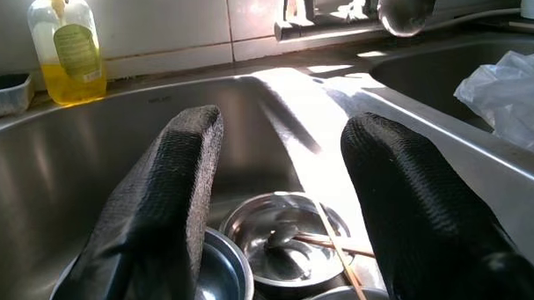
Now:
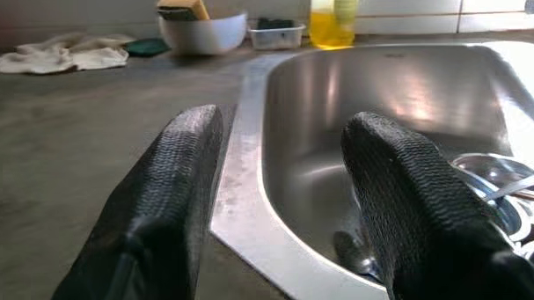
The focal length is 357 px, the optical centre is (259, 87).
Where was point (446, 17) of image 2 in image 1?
[219, 46]
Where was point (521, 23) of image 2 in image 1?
[295, 44]
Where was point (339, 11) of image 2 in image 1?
[66, 60]
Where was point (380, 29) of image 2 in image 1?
[147, 69]
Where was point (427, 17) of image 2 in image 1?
[199, 48]
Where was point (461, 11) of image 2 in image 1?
[233, 39]
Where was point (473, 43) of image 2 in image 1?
[241, 74]
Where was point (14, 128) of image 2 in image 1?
out of view
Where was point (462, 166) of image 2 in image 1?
[239, 219]
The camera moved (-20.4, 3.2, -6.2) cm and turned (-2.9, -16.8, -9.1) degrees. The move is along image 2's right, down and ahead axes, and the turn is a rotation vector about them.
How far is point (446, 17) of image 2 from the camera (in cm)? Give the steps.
Same point in image 1: (219, 46)
Lens distortion: small
Without the rotation = (219, 46) rotated by (2.9, 16.8, 9.1) degrees = (333, 29)
Disparity in x = 333 - 446 = -113 px
Pixels from centre = 333 - 259 = 74 px
Depth = (focal length * move right - pixels from centre * move ahead) / disparity = (357 * (-20.4) - 74 * (-6.2)) / (-113) = (-7282.8 - (-458.8)) / (-113) = -6824 / (-113) = 60.4 cm
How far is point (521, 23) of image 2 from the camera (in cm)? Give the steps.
Same point in image 1: (295, 44)
Lens distortion: small
Without the rotation = (295, 44) rotated by (2.9, 16.8, 9.1) degrees = (416, 37)
Disparity in x = 416 - 521 = -105 px
Pixels from centre = 416 - 259 = 157 px
Depth = (focal length * move right - pixels from centre * move ahead) / disparity = (357 * (-20.4) - 157 * (-6.2)) / (-105) = (-7282.8 - (-973.4)) / (-105) = -6309.4 / (-105) = 60.1 cm
